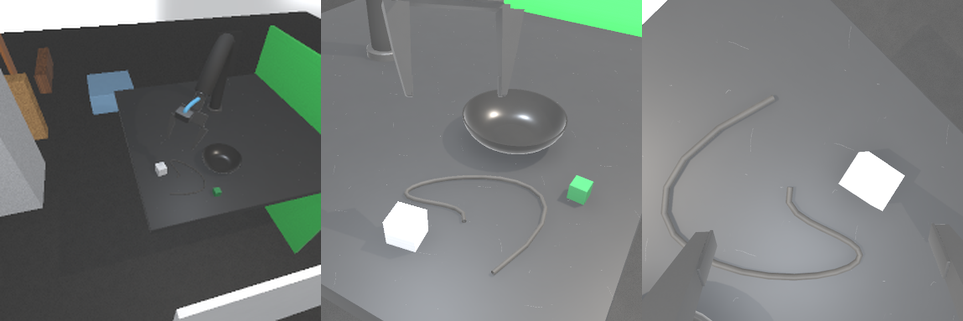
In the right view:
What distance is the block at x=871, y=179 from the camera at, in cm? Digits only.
32.5
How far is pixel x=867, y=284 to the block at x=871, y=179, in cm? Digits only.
12.4
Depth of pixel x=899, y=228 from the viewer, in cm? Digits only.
36.9
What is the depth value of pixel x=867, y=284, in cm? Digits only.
36.7
